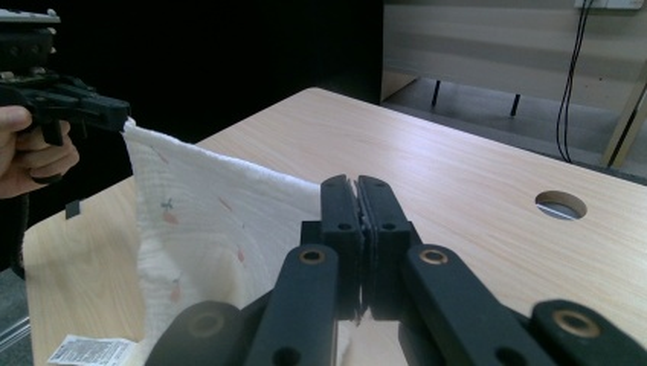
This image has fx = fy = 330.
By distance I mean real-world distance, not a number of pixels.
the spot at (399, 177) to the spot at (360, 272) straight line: 39.3 cm
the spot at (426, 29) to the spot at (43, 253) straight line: 161.7 cm
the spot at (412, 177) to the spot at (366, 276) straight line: 39.2 cm
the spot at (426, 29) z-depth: 154.2 cm
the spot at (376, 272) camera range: 7.9 cm
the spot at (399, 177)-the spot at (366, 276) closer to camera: The spot at (366, 276)
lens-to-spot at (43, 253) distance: 46.2 cm
